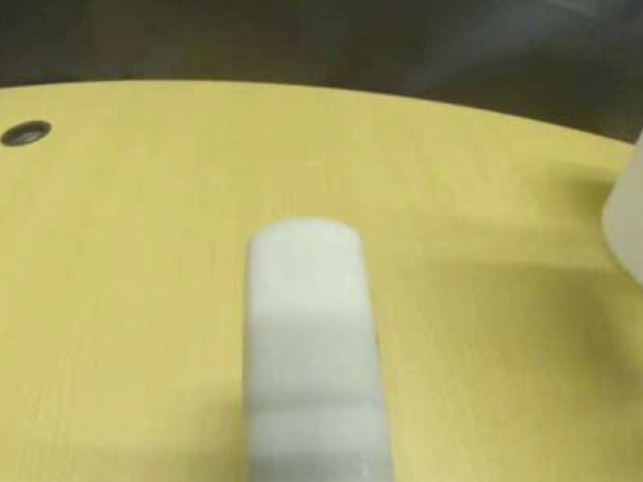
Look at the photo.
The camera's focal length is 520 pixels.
From where this photo was taken, how far away is the spot at pixel (11, 312)?
28.2 cm
What's the distance to the spot at pixel (67, 64) from the camera position?
53.7 cm
Estimate depth: the spot at pixel (171, 53).
55.1 cm
Tell me how far into the scene the spot at pixel (159, 293) sits, measured from the camera.
31.5 cm
